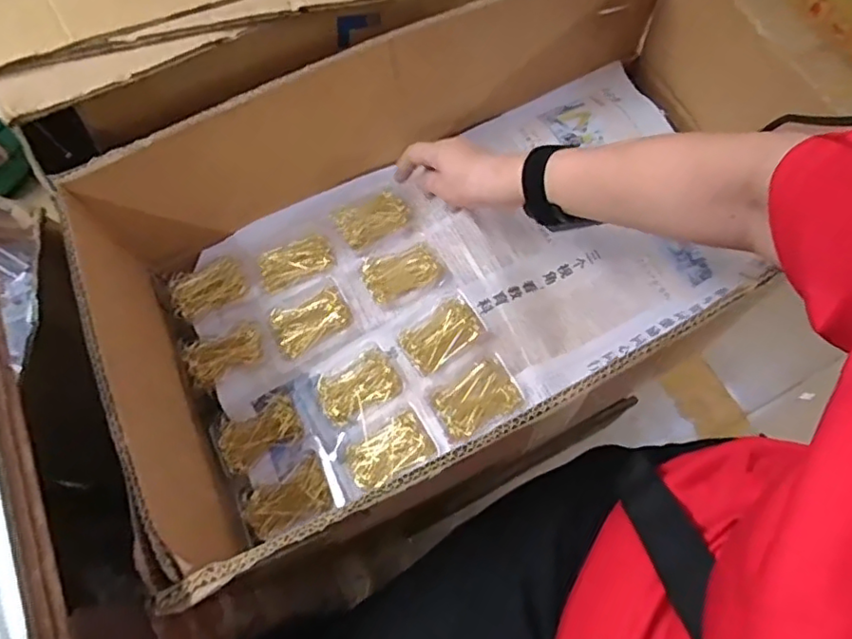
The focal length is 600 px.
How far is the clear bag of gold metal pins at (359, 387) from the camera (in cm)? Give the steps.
Edge pixels: (321, 408), (395, 365)
True size ≈ 7.7 cm
Apparent size = √((395 - 321)² + (408 - 365)²) = 86 px
Depth = focal length · true size / apparent size = 600 · 7.7 / 86 = 53.7 cm
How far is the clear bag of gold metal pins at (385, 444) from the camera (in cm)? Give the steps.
Edge pixels: (350, 475), (425, 429)
True size ≈ 7.5 cm
Apparent size = √((425 - 350)² + (475 - 429)²) = 88 px
Depth = focal length · true size / apparent size = 600 · 7.5 / 88 = 51.1 cm
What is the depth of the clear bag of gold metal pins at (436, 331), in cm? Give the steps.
Edge pixels: (408, 359), (473, 311)
True size ≈ 7.5 cm
Apparent size = √((473 - 408)² + (359 - 311)²) = 81 px
Depth = focal length · true size / apparent size = 600 · 7.5 / 81 = 55.6 cm
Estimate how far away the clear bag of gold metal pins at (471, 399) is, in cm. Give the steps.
Edge pixels: (440, 423), (512, 377)
True size ≈ 7.5 cm
Apparent size = √((512 - 440)² + (423 - 377)²) = 85 px
Depth = focal length · true size / apparent size = 600 · 7.5 / 85 = 52.9 cm
